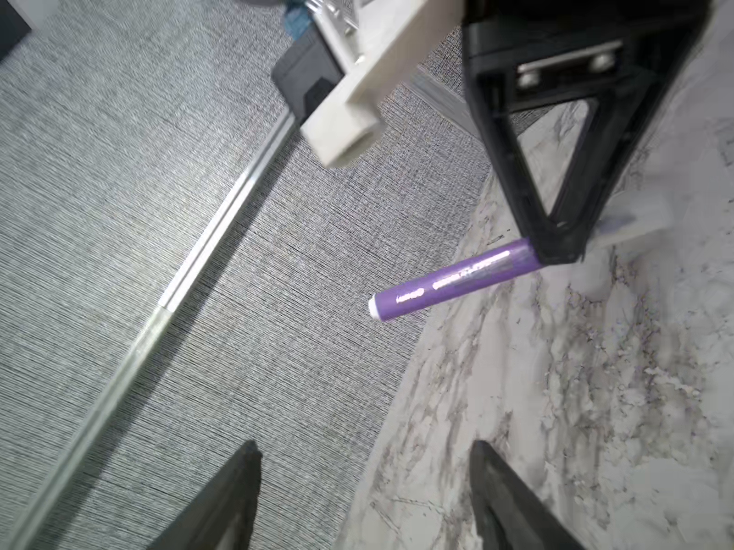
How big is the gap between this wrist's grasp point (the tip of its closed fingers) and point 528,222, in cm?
10.5

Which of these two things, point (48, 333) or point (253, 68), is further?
point (253, 68)

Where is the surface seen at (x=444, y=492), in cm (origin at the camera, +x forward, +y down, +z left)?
(36.9, 24.6, -9.3)

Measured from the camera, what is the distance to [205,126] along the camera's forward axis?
0.659 m

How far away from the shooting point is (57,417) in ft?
1.716

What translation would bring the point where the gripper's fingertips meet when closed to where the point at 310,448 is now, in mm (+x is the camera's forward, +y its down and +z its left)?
(528, 281, 114)

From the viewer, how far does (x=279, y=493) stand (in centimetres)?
59.7

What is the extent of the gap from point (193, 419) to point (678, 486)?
2.202 feet

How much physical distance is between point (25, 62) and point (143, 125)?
0.231 meters

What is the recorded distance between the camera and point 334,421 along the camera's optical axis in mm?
641

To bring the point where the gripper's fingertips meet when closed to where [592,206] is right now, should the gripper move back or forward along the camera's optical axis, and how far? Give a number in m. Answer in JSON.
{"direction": "forward", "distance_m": 0.027}

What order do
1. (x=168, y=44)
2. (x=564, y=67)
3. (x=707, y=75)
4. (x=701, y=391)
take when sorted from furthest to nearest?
(x=168, y=44) > (x=707, y=75) > (x=701, y=391) > (x=564, y=67)

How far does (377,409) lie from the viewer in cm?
65.9

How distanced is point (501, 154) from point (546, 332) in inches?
11.77

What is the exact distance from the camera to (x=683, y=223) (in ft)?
0.915

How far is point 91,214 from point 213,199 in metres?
0.217

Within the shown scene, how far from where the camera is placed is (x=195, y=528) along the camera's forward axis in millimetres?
60

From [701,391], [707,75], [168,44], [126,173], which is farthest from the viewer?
[168,44]

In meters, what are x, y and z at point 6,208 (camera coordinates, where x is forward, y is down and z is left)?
(0.549, -0.113, 0.654)

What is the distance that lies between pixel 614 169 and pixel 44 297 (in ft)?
2.624

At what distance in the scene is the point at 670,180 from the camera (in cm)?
31.2

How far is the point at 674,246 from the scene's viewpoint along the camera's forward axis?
0.276 meters

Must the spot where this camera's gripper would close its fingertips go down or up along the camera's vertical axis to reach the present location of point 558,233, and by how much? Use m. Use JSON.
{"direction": "up", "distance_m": 0.068}

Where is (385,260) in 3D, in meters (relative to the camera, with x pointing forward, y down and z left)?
(0.723, -0.030, -0.044)

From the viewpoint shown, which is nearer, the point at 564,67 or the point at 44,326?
the point at 564,67

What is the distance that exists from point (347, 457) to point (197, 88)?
80.2 cm
